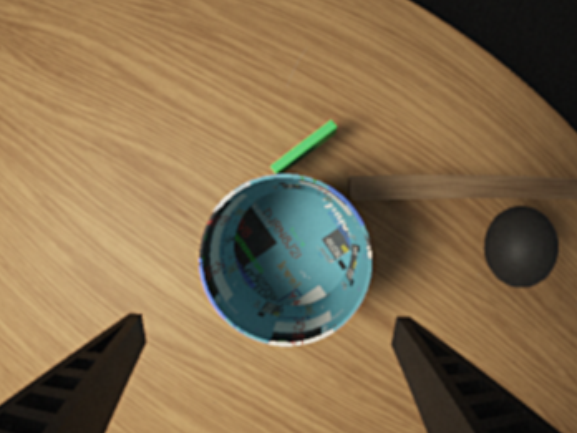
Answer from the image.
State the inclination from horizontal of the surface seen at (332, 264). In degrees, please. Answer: 0
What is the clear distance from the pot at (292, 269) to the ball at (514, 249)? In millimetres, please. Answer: 105
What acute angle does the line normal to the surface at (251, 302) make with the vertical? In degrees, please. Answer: 84
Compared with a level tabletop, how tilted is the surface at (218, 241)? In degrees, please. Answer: 86
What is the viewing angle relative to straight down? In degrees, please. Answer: 5
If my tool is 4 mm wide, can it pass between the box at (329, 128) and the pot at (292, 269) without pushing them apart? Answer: yes
